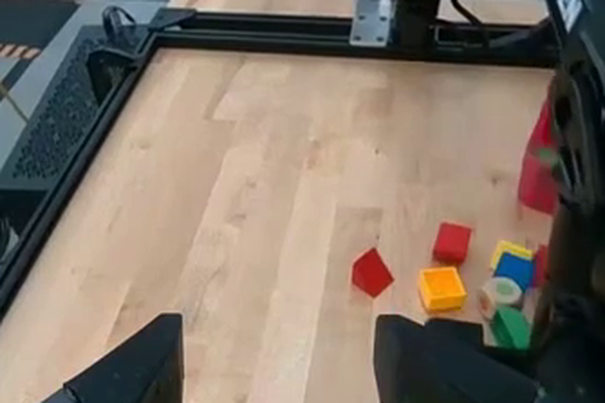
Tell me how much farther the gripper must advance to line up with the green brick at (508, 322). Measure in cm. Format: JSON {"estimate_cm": 34.1}
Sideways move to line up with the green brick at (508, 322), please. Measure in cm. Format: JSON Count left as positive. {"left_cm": -22.4}
